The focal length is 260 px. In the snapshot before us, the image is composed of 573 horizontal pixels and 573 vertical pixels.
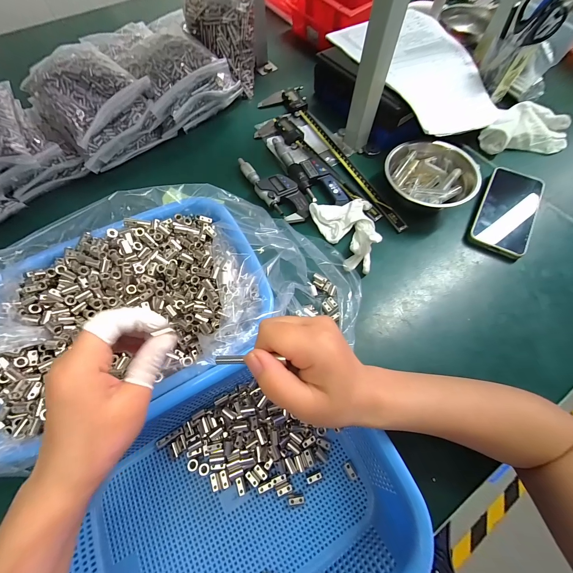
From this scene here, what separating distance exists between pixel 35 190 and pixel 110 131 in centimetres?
15.4

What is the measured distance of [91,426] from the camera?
15.8cm

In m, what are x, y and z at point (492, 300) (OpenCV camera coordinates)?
(0.269, 0.018, 0.340)

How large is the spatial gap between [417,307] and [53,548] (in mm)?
376

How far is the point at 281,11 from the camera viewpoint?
639 millimetres

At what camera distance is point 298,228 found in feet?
1.300

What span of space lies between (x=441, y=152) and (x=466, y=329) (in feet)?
0.875

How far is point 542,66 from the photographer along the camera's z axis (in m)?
0.454

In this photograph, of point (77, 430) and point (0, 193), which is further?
point (0, 193)

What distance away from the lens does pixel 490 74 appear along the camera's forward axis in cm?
47.0

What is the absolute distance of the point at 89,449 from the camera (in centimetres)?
15.6

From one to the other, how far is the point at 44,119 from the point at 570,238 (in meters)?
0.864

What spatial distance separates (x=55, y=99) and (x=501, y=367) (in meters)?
0.718

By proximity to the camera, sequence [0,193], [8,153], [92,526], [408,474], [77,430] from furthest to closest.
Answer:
1. [0,193]
2. [8,153]
3. [92,526]
4. [408,474]
5. [77,430]

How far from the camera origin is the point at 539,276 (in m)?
0.359

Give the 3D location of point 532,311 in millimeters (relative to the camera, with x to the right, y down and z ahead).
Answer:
(316, 32, 334)

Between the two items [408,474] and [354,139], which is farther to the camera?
[354,139]

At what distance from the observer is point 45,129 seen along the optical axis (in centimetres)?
42.6

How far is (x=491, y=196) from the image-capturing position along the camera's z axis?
39.6cm

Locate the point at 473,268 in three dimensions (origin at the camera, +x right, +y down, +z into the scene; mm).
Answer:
(260, -25, 361)

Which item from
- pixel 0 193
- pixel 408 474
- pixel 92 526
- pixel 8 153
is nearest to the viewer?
pixel 408 474

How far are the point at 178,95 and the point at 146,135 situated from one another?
94mm

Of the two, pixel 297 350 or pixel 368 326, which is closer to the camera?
pixel 297 350
